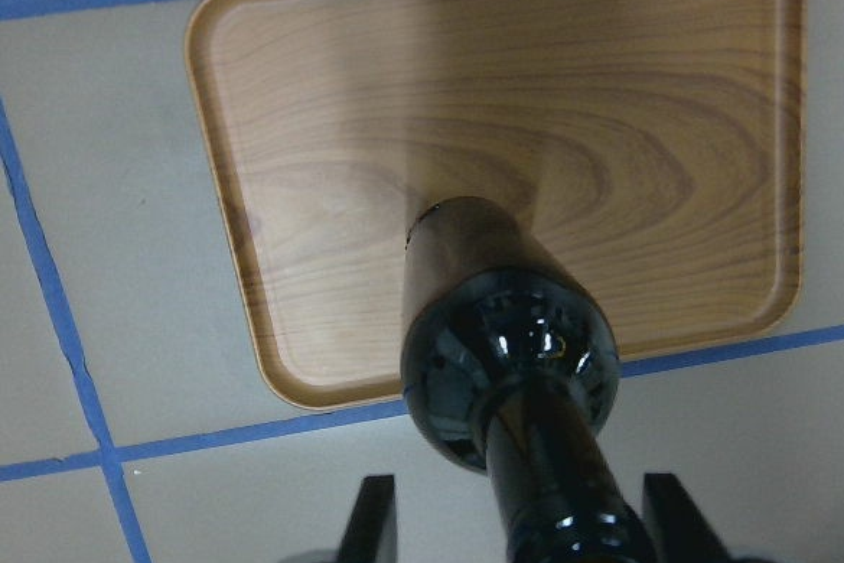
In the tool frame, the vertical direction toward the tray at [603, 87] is up.
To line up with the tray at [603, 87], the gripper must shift right.
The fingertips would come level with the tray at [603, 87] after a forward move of 20.4 centimeters.
